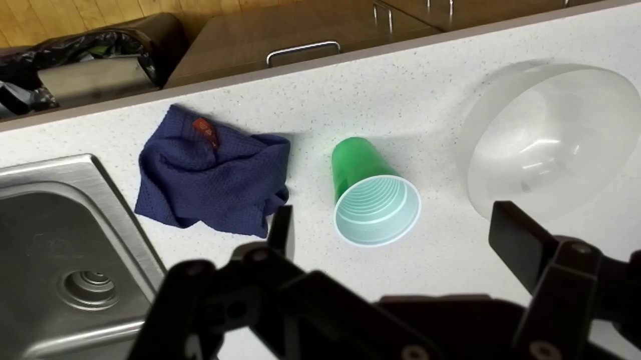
Point x=42, y=208 appears at a camera distance of 55.6 centimetres.
From the viewpoint of this photo, point x=459, y=99 is 44.7 centimetres away.
Of point x=538, y=138 and point x=489, y=103, the lower depth value goes to point x=489, y=103.
